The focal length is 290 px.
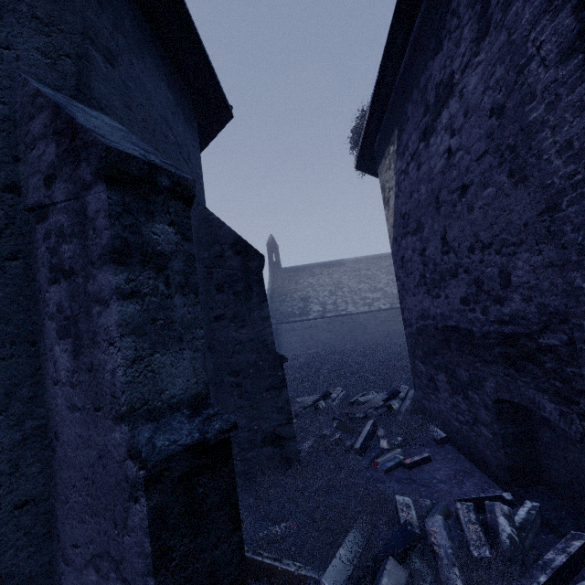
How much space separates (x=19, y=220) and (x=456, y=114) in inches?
198

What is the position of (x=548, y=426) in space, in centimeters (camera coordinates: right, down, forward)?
(328, 172, 375)

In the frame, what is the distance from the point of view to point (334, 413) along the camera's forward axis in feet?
24.8

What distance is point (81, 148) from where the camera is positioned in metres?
1.93

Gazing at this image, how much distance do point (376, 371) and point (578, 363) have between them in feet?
31.8

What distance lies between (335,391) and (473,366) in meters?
5.17

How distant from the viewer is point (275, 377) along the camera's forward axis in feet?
16.9

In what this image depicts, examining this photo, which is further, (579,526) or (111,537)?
(579,526)

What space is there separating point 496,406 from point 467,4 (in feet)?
16.8

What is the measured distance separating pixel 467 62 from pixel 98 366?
16.4ft

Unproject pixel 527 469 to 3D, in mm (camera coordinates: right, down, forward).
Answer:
(3272, 2459, 4066)

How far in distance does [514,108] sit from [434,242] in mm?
2427

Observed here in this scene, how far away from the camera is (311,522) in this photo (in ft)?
11.5

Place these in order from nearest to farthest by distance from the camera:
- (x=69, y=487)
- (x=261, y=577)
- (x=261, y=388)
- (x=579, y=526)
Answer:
(x=69, y=487)
(x=261, y=577)
(x=579, y=526)
(x=261, y=388)

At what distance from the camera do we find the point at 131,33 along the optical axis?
3.72 metres

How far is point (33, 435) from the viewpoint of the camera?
2.16 m

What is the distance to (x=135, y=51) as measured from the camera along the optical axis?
377 cm

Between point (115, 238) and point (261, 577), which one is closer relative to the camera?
point (115, 238)

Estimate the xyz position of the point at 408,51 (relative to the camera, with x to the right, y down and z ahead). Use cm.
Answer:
(205, -427, 518)

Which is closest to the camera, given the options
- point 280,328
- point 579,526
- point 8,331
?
point 8,331

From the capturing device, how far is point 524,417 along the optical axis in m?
4.12

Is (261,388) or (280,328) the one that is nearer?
(261,388)

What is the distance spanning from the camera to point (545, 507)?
364 centimetres
